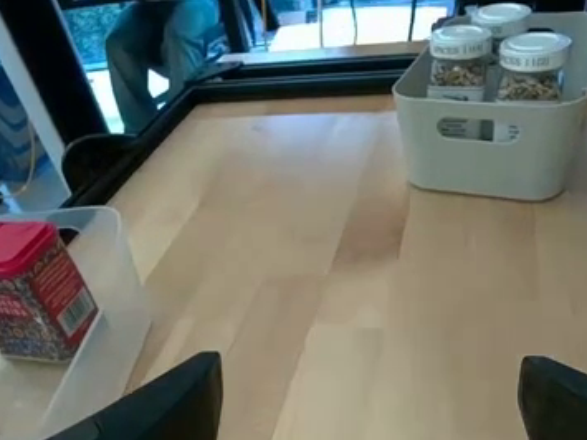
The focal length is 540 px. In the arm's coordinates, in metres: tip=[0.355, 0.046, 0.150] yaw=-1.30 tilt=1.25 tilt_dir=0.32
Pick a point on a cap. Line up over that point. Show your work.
Cap: pixel (533, 52)
Going straight down, the gripper lands: below the image
Offset right in the image ≈ 0.131 m
Offset up in the image ≈ 0.290 m
Image right, in the arm's axes = (cos(yaw), sin(yaw)) = (cos(-1.30), sin(-1.30)) = (0.267, -0.964)
Image up, in the arm's axes = (-sin(yaw), cos(yaw)) = (0.964, 0.267)
Move = offset right × image right + offset up × image up = 0.131 × (0.267, -0.964) + 0.290 × (0.964, 0.267) = (0.315, -0.049) m
Goal = tip + move = (0.355, 0.046) + (0.315, -0.049) = (0.670, -0.003) m
Distance to move = √(0.315² + (-0.049)²) = 0.319 m
Lined up before the move (within 0.02 m)? 0.319 ≥ 0.02, so no
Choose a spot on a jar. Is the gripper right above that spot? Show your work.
Jar: pixel (460, 42)
Going straight down, the gripper lands: below the image
Offset right in the image ≈ 0.093 m
Offset up in the image ≈ 0.331 m
Image right, in the arm's axes = (cos(yaw), sin(yaw)) = (cos(-1.30), sin(-1.30)) = (0.267, -0.964)
Image up, in the arm's axes = (-sin(yaw), cos(yaw)) = (0.964, 0.267)
Move = offset right × image right + offset up × image up = 0.093 × (0.267, -0.964) + 0.331 × (0.964, 0.267) = (0.344, -0.001) m
Goal = tip + move = (0.355, 0.046) + (0.344, -0.001) = (0.699, 0.045) m
Distance to move = √(0.344² + (-0.001)²) = 0.344 m
Lined up (within 0.02 m)? 0.344 ≥ 0.02, so no
